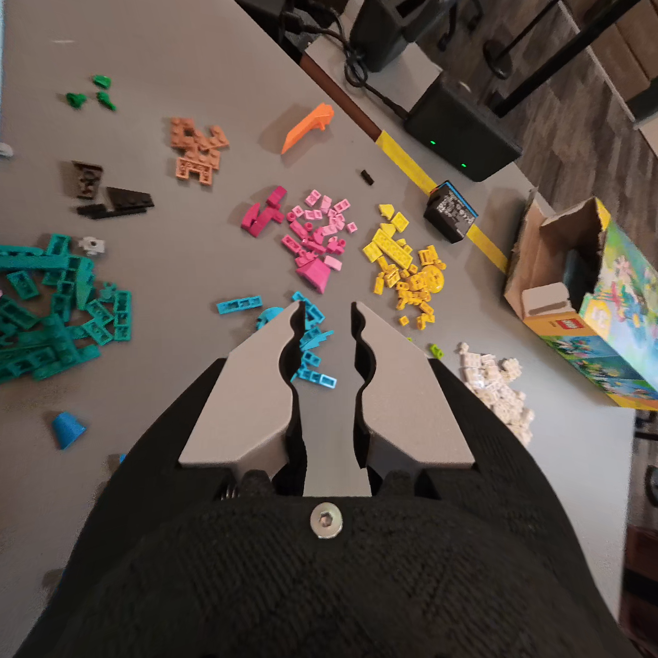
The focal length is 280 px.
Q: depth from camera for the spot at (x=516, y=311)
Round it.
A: 35 centimeters
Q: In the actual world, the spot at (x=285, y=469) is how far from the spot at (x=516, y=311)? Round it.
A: 33 centimeters
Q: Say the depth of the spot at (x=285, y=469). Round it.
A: 21 centimeters
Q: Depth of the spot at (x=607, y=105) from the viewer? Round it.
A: 240 centimeters
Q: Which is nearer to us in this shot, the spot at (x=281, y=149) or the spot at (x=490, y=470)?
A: the spot at (x=490, y=470)
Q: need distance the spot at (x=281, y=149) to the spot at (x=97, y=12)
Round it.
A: 15 centimeters
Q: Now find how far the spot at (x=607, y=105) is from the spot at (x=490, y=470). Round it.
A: 388 centimeters
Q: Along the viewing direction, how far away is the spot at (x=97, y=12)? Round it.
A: 20 centimeters
